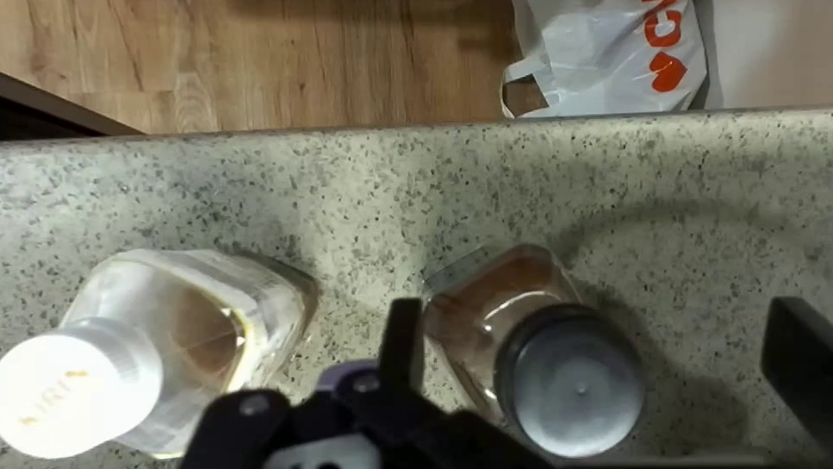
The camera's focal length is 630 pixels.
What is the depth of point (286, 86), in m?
1.173
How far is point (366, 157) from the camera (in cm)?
36.9
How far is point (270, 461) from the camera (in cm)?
9.7
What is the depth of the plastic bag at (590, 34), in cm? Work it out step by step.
Physical size: about 30.5 cm
Endpoints: (517, 34), (699, 34)
Size in pixels = 699 - 517 = 182 px
Distance = focal length * physical size / size in pixels = 630 * 30.5 / 182 = 105.6 cm
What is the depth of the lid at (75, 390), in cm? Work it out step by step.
Physical size: about 2.9 cm
Endpoints: (50, 332), (98, 444)
Size in pixels = sqrt((98 - 50)^2 + (444 - 332)^2) = 122 px
Distance = focal length * physical size / size in pixels = 630 * 2.9 / 122 = 15.0 cm
